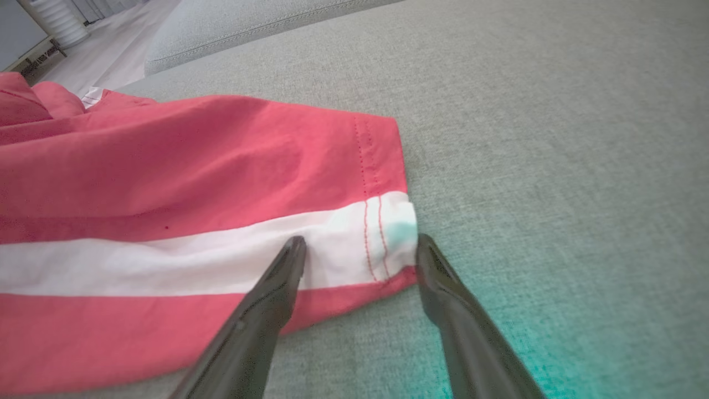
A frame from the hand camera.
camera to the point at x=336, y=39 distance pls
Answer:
222 millimeters or so.
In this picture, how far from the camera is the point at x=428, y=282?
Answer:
Roughly 84 millimeters from the viewpoint.
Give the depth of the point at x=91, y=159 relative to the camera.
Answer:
Roughly 110 millimeters.
